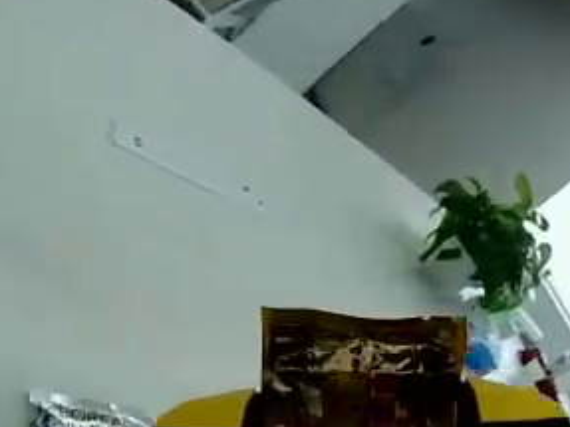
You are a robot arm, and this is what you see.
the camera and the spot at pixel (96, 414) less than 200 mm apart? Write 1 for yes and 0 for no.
0

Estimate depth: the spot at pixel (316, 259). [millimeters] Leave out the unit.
685

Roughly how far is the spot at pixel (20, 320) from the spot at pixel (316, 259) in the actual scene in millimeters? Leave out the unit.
485

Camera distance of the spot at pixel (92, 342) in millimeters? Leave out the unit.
319

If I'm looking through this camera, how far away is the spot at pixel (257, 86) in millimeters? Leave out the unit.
985

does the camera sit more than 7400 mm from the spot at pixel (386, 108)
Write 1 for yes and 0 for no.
0

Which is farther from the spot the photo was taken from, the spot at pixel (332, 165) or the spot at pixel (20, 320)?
spot at pixel (332, 165)

